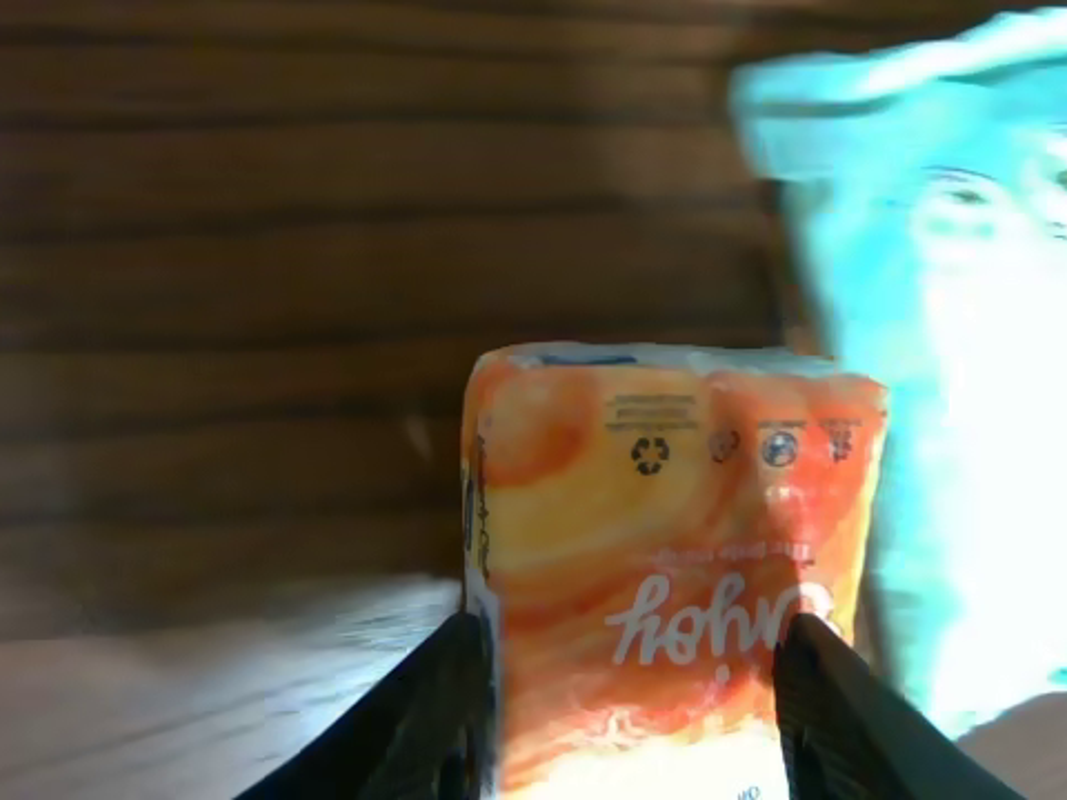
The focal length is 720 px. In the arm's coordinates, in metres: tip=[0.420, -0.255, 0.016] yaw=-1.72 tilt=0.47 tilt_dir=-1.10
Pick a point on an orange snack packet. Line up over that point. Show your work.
Orange snack packet: at (674, 554)
Going straight down, the gripper lands at: (619, 656)
Error right in the image: about 0.003 m
Error up in the image: about 0.018 m
Image right, in the arm's axes = (cos(yaw), sin(yaw)) = (cos(-1.72), sin(-1.72)) = (-0.149, -0.989)
Image up, in the arm's axes = (-sin(yaw), cos(yaw)) = (0.989, -0.149)
Move = error right * image right + error up * image up = 0.003 * (-0.149, -0.989) + 0.018 * (0.989, -0.149) = (0.017, -0.006) m
New position = tip + move = (0.420, -0.255) + (0.017, -0.006) = (0.437, -0.261) m
Distance to move = sqrt(0.017^2 + (-0.006)^2) = 0.018 m
Lined up before moving (within 0.02 m)? 0.018 < 0.02, so yes
